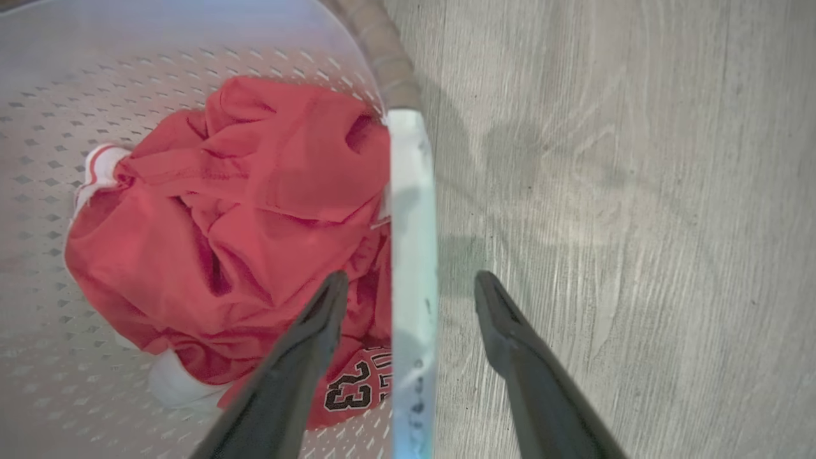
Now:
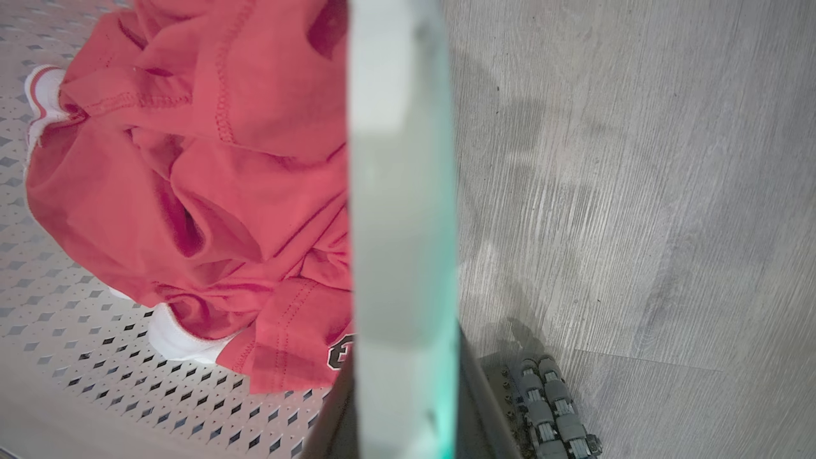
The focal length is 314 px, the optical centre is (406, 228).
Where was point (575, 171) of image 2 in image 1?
[606, 398]
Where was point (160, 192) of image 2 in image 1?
moved
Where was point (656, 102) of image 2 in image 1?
[719, 294]
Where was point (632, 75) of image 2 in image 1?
[680, 255]
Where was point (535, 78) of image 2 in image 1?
[533, 262]
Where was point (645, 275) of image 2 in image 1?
out of view
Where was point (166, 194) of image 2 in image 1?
moved
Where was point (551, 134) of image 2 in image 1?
[563, 344]
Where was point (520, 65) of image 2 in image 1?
[508, 242]
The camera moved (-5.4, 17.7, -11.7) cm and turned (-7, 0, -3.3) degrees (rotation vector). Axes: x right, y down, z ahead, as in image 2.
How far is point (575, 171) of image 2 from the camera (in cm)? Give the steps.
Match in image 1: (606, 398)
Lens distortion: small
Without the rotation = (606, 398) rotated by (7, 0, 3.3) degrees = (586, 362)
Parallax in y = 362 − 171 = 191 px
Pixels from centre = 362 − 228 = 134 px
Depth = (focal length × move down − pixels from centre × move ahead) ÷ parallax = (314 × 17.7 − 134 × (-11.7)) ÷ 191 = (5557.8 − (-1567.8)) ÷ 191 = 7125.6 ÷ 191 = 37.3 cm
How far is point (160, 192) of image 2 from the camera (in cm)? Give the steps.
Match in image 1: it moved, so can't triangulate
Estimated depth ≈ 15.9 cm
